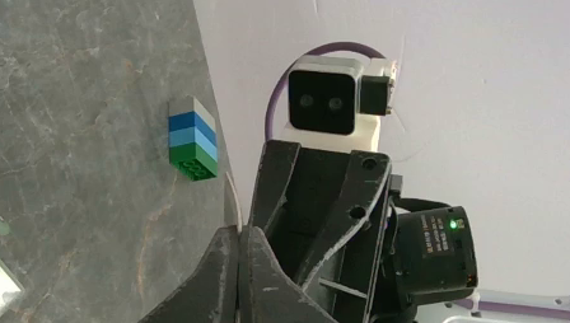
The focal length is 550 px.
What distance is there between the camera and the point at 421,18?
0.761m

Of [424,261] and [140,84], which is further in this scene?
[140,84]

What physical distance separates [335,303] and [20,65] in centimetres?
27.1

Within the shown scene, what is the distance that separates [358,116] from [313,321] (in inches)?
10.32

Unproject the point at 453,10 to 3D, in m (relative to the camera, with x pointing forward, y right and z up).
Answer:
(0.753, 0.223, 0.200)

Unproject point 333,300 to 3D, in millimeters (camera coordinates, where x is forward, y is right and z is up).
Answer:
(281, 24, -71)

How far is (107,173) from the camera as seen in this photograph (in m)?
0.463

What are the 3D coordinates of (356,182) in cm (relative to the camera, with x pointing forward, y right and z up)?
(29.4, 3.7, -1.1)

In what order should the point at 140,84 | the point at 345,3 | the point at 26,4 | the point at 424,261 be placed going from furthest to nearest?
the point at 345,3 → the point at 140,84 → the point at 26,4 → the point at 424,261

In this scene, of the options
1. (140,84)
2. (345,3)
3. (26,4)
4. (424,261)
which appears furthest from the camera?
(345,3)

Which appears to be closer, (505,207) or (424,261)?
(424,261)

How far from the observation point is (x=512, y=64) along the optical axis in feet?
2.473

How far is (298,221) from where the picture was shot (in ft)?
0.959

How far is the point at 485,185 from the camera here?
0.785 meters

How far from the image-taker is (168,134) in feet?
1.984

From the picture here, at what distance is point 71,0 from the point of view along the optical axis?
45.6cm

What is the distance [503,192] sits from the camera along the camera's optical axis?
0.783m

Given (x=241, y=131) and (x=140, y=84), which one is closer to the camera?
(x=140, y=84)

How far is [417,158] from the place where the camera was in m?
0.791

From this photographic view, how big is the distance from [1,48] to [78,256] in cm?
15.7

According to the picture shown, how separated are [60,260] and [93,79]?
16.8 cm

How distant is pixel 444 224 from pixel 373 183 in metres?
0.102

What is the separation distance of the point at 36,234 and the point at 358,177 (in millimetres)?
218
